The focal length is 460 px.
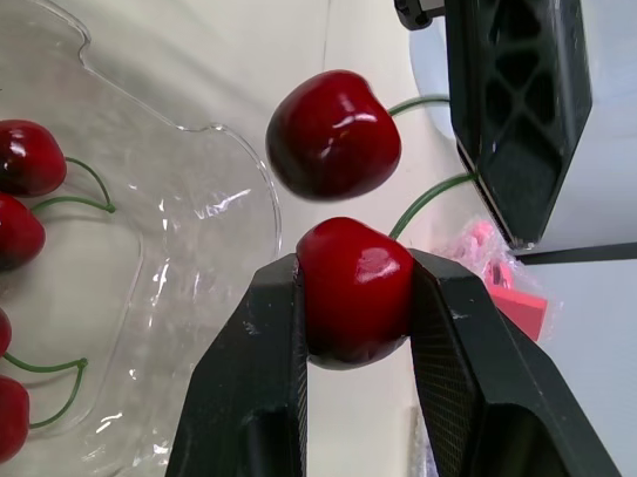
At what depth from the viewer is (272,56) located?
0.33 meters

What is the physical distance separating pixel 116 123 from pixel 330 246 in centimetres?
18.2

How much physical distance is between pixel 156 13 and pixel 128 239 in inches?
5.14

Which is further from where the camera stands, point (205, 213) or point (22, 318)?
point (205, 213)

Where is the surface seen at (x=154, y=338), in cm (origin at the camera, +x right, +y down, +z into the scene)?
(-8.2, 5.0, 23.0)

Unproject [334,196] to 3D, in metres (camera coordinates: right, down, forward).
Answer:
(0.004, -0.010, 0.106)

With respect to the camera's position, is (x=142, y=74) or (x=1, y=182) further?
(x=142, y=74)

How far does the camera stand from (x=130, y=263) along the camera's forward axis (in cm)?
22.8

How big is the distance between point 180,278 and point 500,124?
19.2 cm

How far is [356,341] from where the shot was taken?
8.7cm

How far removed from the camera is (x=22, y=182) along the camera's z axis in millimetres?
173

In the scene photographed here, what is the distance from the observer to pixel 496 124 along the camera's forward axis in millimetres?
96

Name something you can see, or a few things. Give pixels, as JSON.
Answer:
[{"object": "stem", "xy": [427, 199]}]

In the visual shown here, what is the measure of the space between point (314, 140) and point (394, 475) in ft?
1.17

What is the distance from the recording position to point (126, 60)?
23.8cm

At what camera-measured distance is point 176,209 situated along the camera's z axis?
250 mm

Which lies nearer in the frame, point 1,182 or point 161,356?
point 1,182

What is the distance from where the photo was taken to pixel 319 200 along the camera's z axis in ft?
0.36
